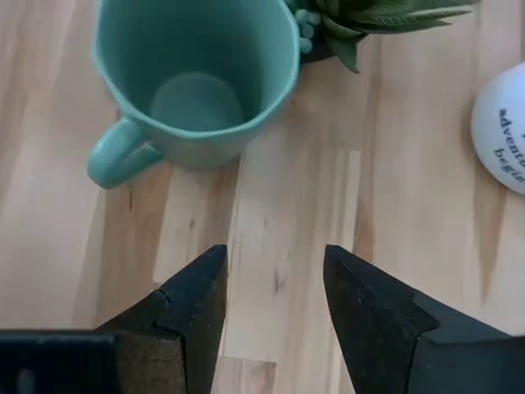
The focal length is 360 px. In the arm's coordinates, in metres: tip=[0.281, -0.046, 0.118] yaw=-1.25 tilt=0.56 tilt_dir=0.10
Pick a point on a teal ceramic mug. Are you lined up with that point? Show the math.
Teal ceramic mug: at (198, 56)
Spot straight below the gripper: (238, 267)
Error right in the image ≈ -0.030 m
Error up in the image ≈ 0.132 m
Image right, in the arm's axes = (cos(yaw), sin(yaw)) = (cos(-1.25), sin(-1.25)) = (0.315, -0.949)
Image up, in the arm's axes = (-sin(yaw), cos(yaw)) = (0.949, 0.315)
Move = error right * image right + error up * image up = -0.030 * (0.315, -0.949) + 0.132 * (0.949, 0.315) = (0.116, 0.070) m
Target = tip + move = (0.281, -0.046) + (0.116, 0.070) = (0.397, 0.024) m
Length of the move = sqrt(0.116^2 + 0.070^2) = 0.135 m
Lined up (within 0.02 m)? 0.135 >= 0.02, so no
